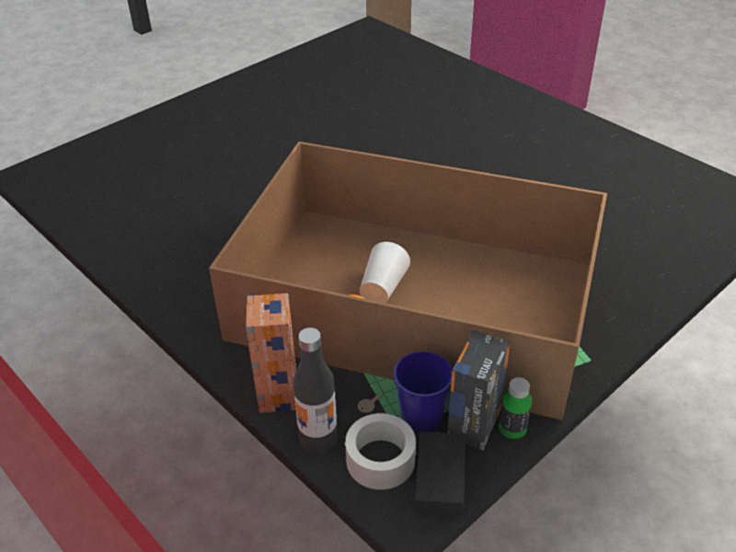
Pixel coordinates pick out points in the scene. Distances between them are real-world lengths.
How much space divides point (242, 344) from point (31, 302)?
1.302 m

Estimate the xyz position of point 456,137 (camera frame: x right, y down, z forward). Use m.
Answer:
(0.210, -0.328, 1.956)

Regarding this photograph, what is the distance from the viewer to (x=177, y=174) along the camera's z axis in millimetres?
1858

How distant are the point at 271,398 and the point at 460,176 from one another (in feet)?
1.842

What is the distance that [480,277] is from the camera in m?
1.579

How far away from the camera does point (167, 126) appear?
2011 millimetres

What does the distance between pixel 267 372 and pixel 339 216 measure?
530mm

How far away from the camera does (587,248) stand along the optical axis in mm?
1580

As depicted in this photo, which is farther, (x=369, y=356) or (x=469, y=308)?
(x=469, y=308)

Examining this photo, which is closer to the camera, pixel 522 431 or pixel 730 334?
pixel 522 431

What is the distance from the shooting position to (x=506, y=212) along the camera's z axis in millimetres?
1585

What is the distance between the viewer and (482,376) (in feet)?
3.885

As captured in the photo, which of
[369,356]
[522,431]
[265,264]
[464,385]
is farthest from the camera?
[265,264]

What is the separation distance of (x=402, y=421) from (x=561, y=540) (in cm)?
81.2

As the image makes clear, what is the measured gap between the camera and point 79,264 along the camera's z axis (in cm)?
163.3

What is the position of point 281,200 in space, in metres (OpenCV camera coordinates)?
(-0.168, -0.146, 1.592)

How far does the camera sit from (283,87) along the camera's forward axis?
2.146 meters
